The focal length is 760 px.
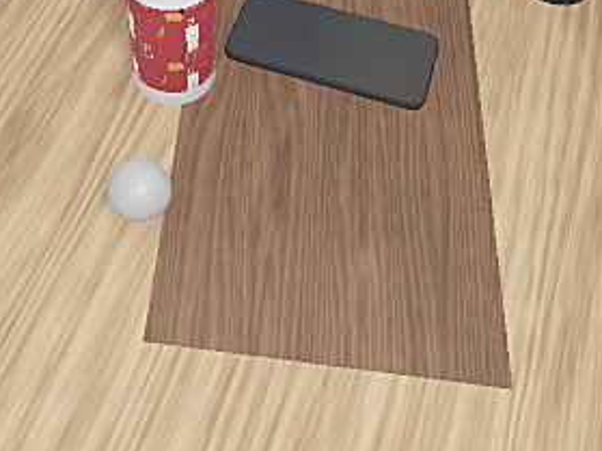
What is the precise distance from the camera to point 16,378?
45.5 cm

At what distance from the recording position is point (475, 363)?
0.496 m

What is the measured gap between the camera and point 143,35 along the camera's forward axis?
0.494 metres

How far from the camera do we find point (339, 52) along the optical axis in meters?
0.586

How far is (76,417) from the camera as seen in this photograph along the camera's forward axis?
0.450 m

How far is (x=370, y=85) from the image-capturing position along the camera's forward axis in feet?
1.886

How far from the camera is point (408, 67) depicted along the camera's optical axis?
0.586 meters

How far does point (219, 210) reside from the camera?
0.522 m

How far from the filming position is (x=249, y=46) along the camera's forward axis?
0.580 metres

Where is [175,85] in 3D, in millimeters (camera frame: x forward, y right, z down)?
(536, -89, -100)
